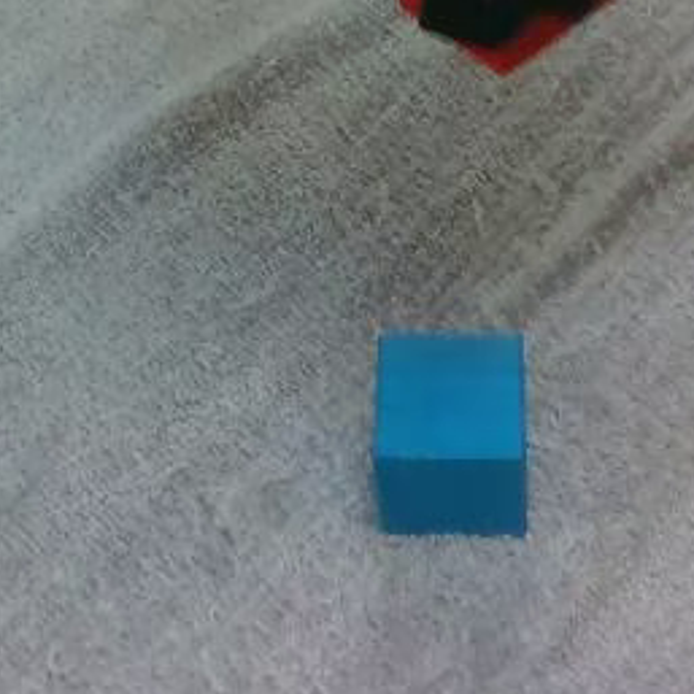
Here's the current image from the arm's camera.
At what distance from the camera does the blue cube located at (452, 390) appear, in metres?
0.434 m

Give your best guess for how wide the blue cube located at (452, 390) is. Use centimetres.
3.8 cm

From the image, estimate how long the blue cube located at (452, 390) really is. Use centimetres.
5.4 cm

